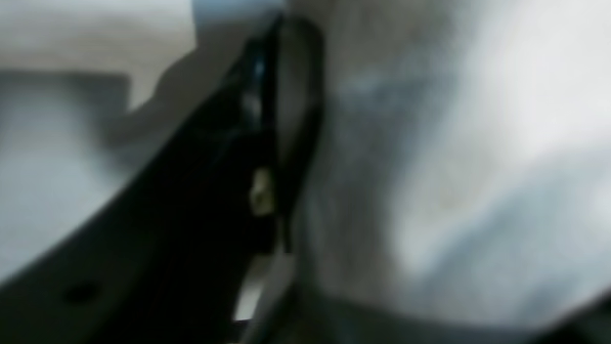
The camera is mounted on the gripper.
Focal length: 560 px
the spot at (x=145, y=238) vs the spot at (x=45, y=188) farther: The spot at (x=45, y=188).
measured depth of the spot at (x=239, y=13): 6.7 in.
the spot at (x=60, y=90) camera distance: 6.6 in.
the spot at (x=61, y=68) distance to camera: 6.5 in.
the spot at (x=74, y=139) z-depth: 6.9 in.
the spot at (x=113, y=9) range from camera: 6.4 in.
the spot at (x=74, y=139) ↔ the spot at (x=239, y=13) distance: 2.5 in.
